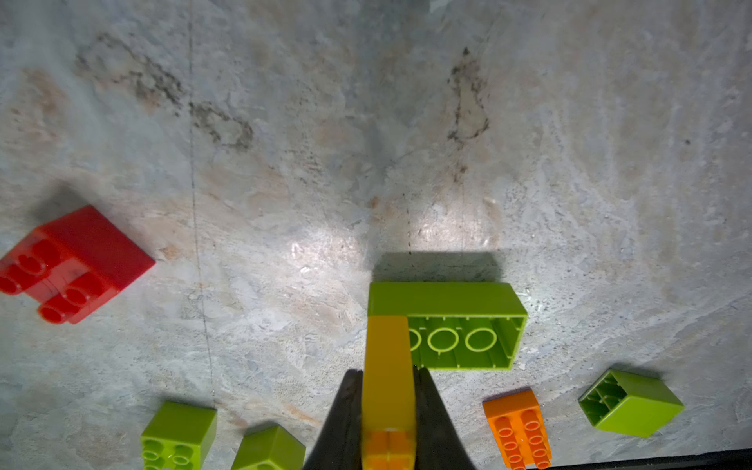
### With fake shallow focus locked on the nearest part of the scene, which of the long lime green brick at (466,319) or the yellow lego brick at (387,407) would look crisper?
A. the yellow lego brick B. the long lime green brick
A. the yellow lego brick

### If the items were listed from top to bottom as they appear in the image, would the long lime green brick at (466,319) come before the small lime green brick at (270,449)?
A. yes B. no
A. yes

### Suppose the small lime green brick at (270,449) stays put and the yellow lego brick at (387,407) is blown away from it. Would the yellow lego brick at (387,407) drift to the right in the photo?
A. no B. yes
B. yes

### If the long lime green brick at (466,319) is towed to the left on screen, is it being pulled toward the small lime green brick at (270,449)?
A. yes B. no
A. yes

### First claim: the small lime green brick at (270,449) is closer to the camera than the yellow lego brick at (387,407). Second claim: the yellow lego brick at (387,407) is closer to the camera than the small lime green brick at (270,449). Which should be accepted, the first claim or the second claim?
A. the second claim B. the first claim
A. the second claim

